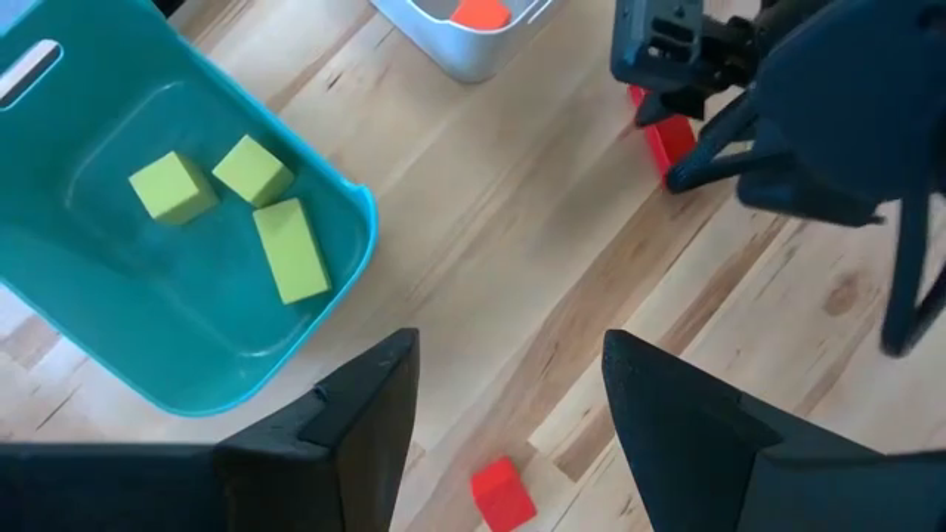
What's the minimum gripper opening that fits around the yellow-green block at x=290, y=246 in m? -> 0.030 m
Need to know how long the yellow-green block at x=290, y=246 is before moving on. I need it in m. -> 0.060 m
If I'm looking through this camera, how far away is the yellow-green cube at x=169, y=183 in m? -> 0.273 m
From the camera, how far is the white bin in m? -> 0.273 m
